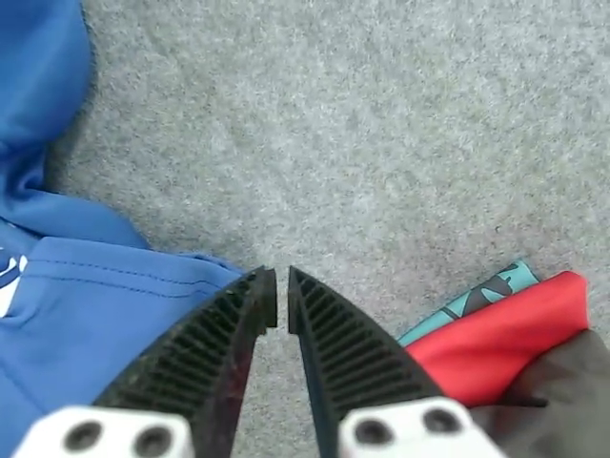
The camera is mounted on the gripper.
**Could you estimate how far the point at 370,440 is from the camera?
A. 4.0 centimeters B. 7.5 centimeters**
B. 7.5 centimeters

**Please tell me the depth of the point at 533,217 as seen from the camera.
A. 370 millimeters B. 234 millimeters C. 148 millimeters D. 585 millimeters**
B. 234 millimeters

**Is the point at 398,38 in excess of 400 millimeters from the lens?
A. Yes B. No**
B. No

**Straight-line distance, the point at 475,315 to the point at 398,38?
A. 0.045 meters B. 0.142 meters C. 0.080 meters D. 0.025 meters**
B. 0.142 meters

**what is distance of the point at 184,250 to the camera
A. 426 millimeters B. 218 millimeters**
B. 218 millimeters

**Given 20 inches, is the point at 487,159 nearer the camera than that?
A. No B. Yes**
B. Yes

